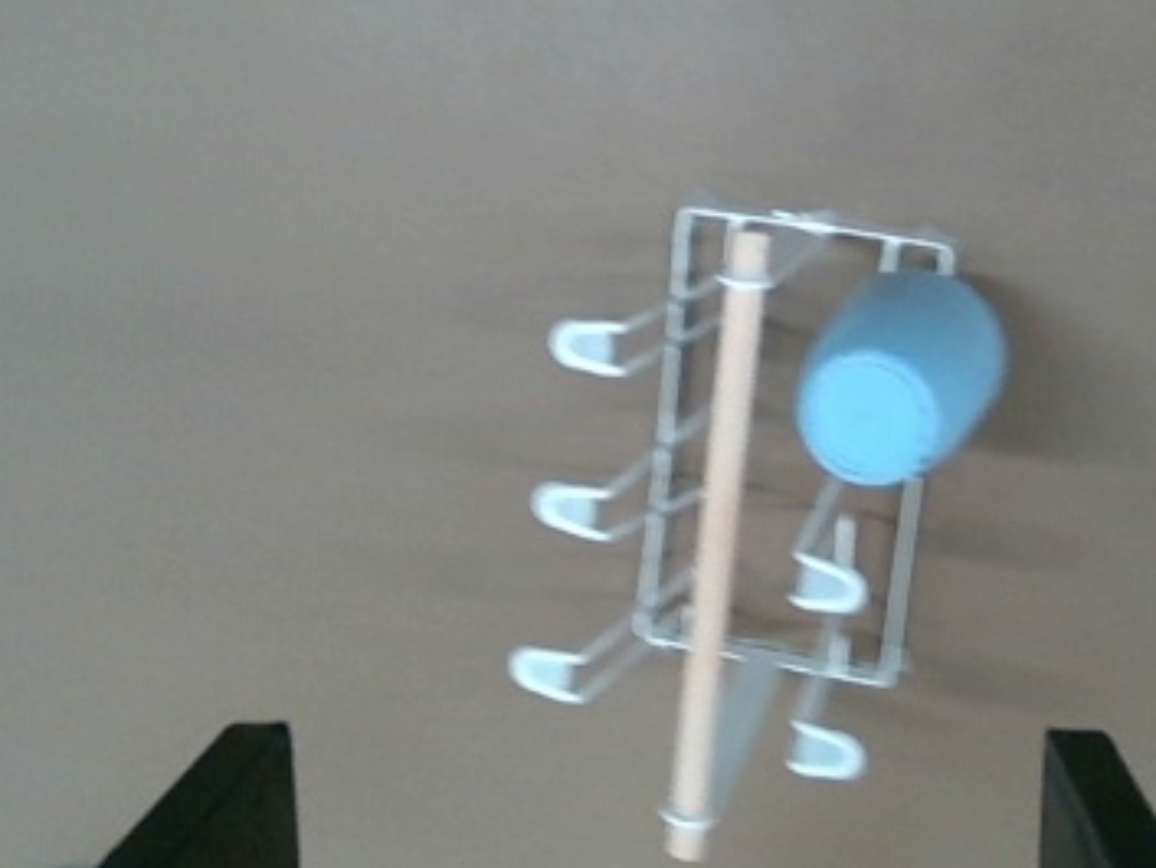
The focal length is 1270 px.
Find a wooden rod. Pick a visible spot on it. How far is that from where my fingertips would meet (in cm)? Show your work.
Where the fingertips would meet: at (667, 805), depth: about 16.4 cm
Wooden rod: at (689, 810), depth: about 49.4 cm
Forward = object depth - fingertip depth = 49.4 - 16.4 = 33.0 cm
Right of the fingertips: about -1.2 cm
Down from the fingertips: about 12.7 cm
Distance = sqrt(forward^2 + right^2 + down^2) = sqrt(33.0^2 + (-1.2)^2 + 12.7^2) = 35.4 cm
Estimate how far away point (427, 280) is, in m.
0.672
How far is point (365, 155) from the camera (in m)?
0.667
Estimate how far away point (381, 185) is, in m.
0.669
